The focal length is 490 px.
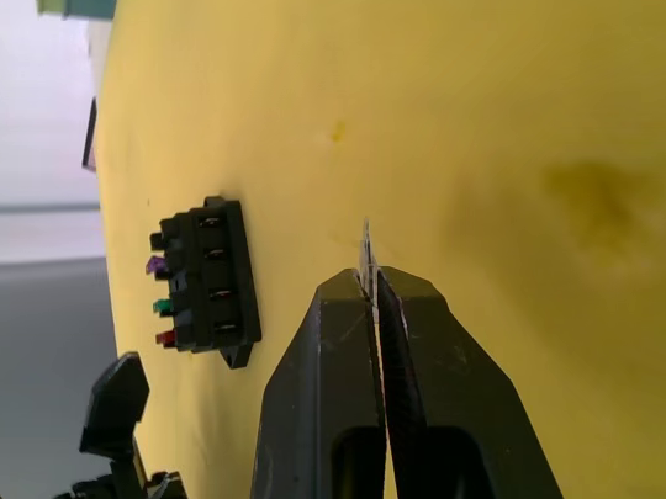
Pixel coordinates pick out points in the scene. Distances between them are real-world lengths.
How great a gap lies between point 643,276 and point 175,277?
18.8 centimetres

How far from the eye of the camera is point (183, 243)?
0.216 metres

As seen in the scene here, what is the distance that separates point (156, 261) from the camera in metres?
0.227

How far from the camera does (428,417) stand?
6.1 centimetres

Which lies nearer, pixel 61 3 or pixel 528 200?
pixel 528 200

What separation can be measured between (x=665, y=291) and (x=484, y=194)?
36 millimetres

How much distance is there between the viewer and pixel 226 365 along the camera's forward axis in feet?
0.818

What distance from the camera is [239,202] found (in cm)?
21.9

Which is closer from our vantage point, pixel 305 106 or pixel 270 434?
pixel 270 434

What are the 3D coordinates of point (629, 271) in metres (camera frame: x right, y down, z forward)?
(0.047, 0.003, 0.076)

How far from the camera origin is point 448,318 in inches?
3.06

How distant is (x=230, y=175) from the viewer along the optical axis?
0.741 ft

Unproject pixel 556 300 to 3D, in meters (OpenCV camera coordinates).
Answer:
(0.039, 0.009, 0.085)

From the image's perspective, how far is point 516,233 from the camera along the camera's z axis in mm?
91

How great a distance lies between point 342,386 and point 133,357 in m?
0.221

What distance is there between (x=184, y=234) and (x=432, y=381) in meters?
0.173

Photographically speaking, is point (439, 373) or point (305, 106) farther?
point (305, 106)

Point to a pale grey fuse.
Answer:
(365, 248)
